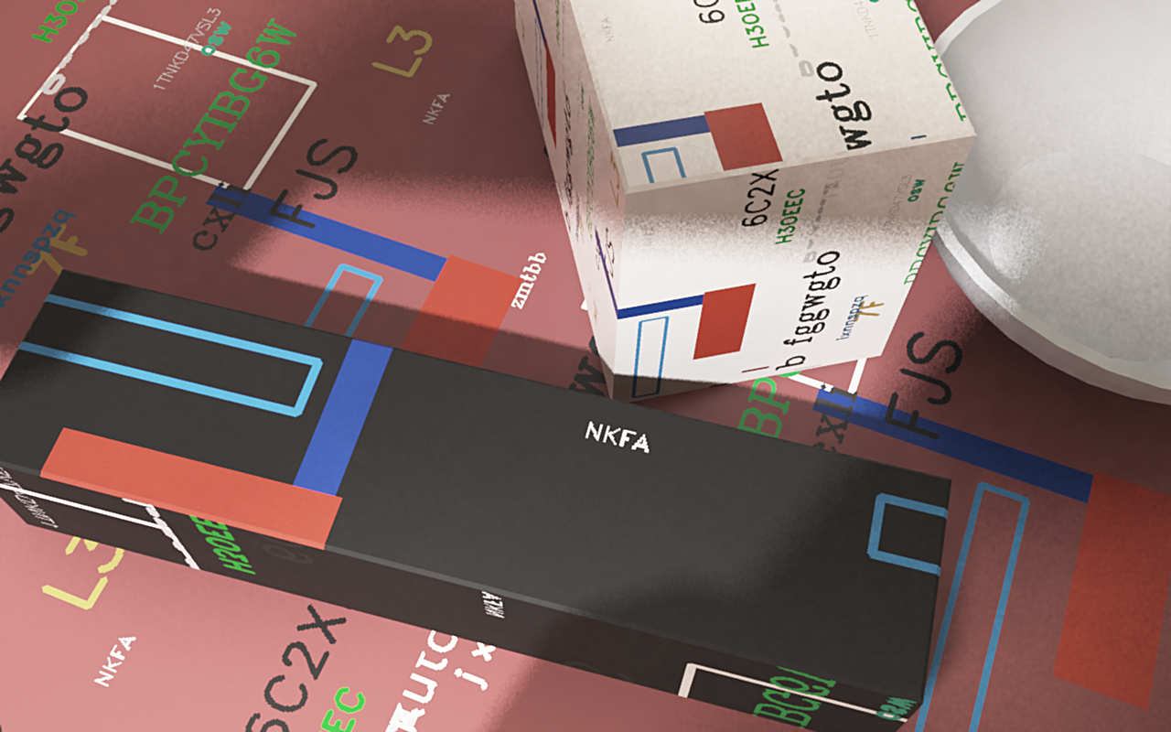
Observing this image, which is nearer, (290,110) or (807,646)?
(807,646)

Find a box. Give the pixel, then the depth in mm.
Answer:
[478, 504], 236 mm

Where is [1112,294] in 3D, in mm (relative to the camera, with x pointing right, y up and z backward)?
(126, 17, -300)

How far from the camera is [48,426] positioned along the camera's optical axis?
24.3cm

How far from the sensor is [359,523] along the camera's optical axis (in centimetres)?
23.4

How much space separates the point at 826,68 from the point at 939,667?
0.124 m

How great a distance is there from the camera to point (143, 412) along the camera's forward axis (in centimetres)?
24.5

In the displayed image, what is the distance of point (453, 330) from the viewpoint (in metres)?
0.297

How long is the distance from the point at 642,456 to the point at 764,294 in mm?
45

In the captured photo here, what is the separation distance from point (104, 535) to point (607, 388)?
114 millimetres

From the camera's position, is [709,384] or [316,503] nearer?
[316,503]

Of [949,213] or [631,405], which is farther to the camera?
[949,213]

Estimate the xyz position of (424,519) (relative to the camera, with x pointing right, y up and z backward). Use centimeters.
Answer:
(-3.0, -2.9, -23.4)

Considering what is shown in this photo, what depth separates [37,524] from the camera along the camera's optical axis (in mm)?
269

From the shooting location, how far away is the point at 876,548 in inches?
9.15

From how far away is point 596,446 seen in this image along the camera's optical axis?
242 millimetres

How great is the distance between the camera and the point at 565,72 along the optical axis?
264mm
